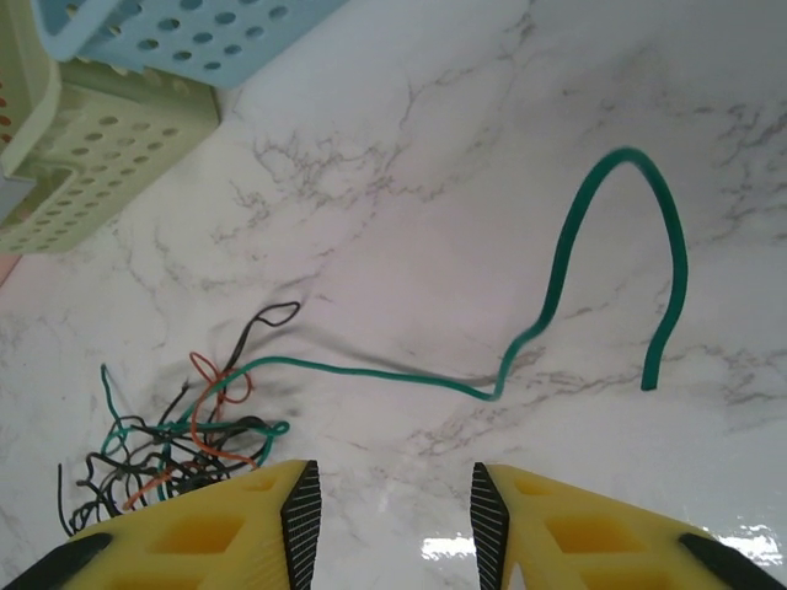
in the image, relative to the blue basket near <212, 42>, is the green basket near <91, 132> left or right?
a: right
b: left
Answer:
b
i'm wondering: would 0.084 m forward take the fingertips past the blue basket near <212, 42>?
a: No
b: Yes
Answer:
a
Does the blue basket near <212, 42> need to move down or up in the image so that it reaches the green basket near <91, 132>?
a: down
b: up
Answer:
a
